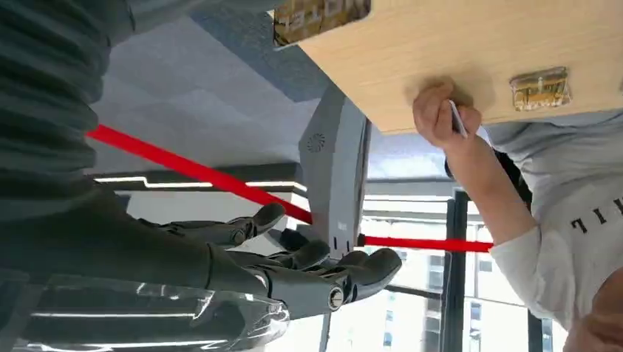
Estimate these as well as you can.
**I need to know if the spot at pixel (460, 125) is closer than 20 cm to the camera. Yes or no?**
No

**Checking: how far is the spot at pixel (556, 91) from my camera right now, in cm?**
Roughly 41.2 cm from the viewpoint.

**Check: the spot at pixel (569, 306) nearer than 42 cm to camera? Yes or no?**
No

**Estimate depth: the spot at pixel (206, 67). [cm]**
Roughly 188.8 cm.

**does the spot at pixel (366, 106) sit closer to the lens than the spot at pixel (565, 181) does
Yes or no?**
Yes

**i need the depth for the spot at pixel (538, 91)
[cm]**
Maybe 41.7 cm.

